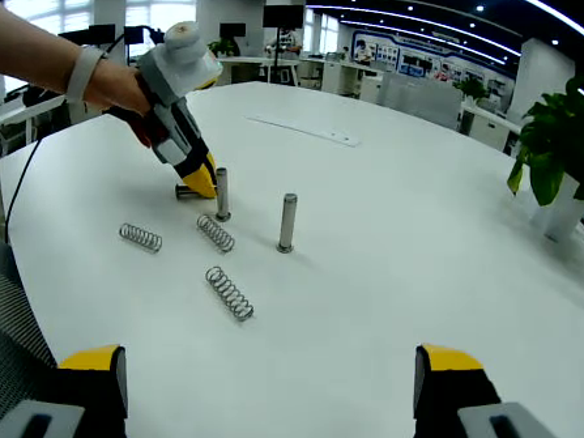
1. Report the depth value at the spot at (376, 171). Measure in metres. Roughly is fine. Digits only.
0.46
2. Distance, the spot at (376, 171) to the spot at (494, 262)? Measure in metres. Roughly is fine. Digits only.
0.25
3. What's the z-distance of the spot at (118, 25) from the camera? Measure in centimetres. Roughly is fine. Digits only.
310
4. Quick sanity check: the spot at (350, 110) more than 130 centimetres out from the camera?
No
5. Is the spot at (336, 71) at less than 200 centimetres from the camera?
No
